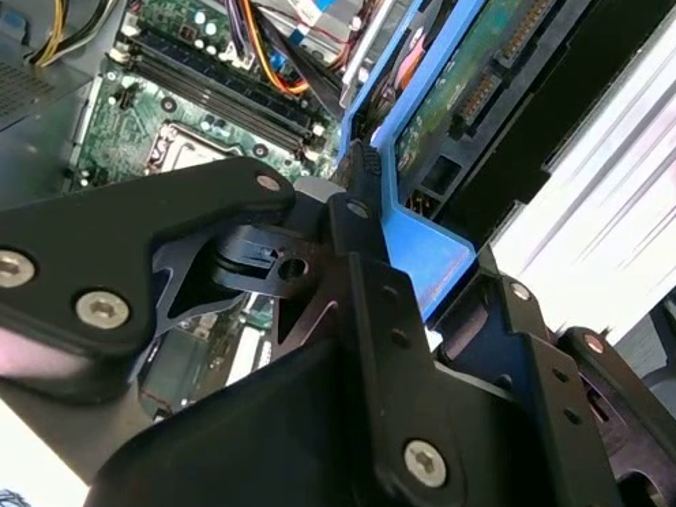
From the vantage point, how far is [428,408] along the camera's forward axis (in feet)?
0.243

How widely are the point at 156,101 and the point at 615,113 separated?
35.3 centimetres

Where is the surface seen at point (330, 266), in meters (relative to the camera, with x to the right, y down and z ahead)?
(-0.001, 0.002, 0.103)

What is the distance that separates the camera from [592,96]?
0.123 m

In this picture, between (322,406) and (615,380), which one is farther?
(615,380)

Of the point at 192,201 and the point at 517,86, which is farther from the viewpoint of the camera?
the point at 517,86

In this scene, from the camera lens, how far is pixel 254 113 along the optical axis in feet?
1.311

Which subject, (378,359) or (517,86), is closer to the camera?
(378,359)

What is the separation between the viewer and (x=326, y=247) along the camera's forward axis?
110 millimetres

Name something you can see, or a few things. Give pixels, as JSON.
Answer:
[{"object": "disk", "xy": [480, 57]}]

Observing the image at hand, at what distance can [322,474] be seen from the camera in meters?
0.067

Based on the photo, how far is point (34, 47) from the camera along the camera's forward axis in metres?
0.400

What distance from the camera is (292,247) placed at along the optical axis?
0.376 ft

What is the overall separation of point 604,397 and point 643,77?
0.374 m

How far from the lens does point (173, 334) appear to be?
1.527 ft

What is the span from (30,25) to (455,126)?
0.384 metres

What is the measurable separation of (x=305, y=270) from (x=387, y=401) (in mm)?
47

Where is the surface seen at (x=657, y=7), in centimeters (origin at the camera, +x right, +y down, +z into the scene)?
(7.0, -5.4, 11.1)
